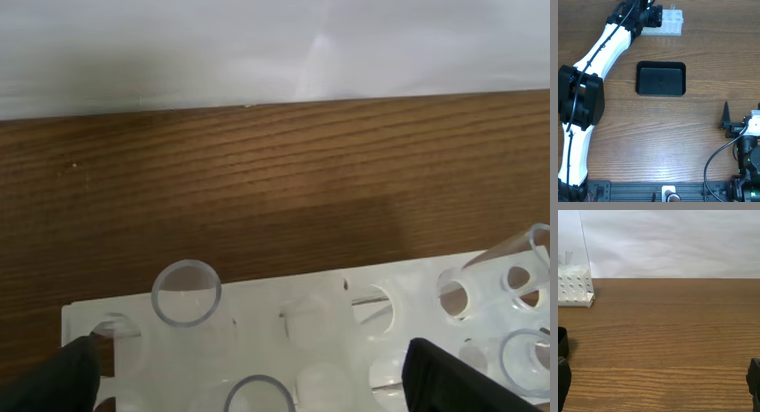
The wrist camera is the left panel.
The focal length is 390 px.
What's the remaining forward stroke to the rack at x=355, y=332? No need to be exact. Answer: 0.03 m ahead.
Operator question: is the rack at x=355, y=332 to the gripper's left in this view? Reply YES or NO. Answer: NO
